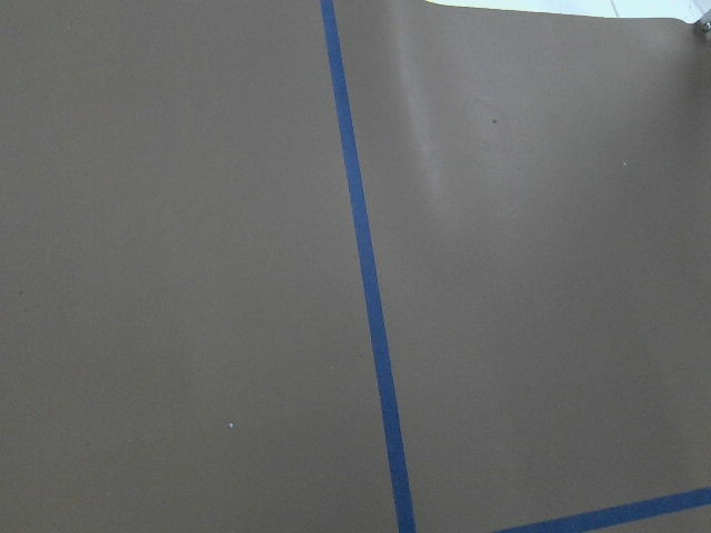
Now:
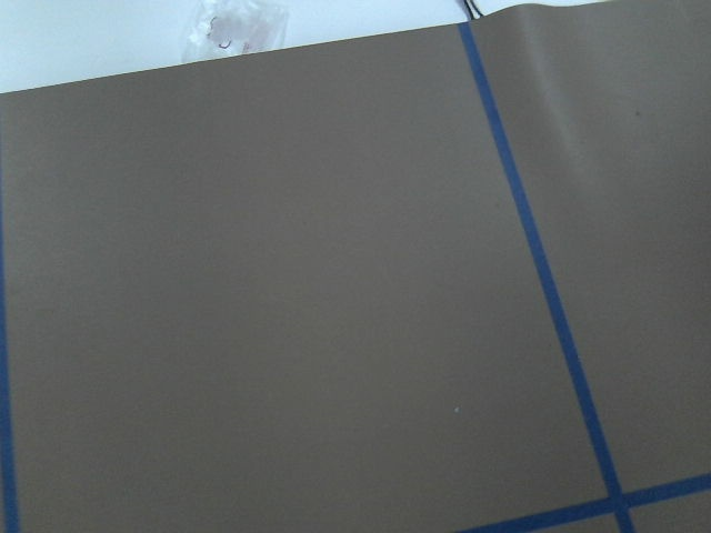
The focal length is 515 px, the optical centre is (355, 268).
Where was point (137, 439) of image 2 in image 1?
out of view
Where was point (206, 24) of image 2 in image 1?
out of view
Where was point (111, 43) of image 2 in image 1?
out of view
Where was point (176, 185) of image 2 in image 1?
out of view
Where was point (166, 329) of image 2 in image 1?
out of view
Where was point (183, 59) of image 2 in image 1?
out of view
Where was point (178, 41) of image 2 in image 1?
out of view
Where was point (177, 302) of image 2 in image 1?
out of view
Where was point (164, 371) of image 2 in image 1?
out of view
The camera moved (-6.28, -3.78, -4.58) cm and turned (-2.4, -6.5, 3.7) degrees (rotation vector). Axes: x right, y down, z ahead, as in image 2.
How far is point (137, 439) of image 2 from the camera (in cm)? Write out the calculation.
Same point in image 1: out of view, so can't triangulate
Depth by eye ≈ 33.1 cm
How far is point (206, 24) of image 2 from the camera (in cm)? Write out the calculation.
Same point in image 1: out of view, so can't triangulate
Depth by eye ≈ 55.9 cm
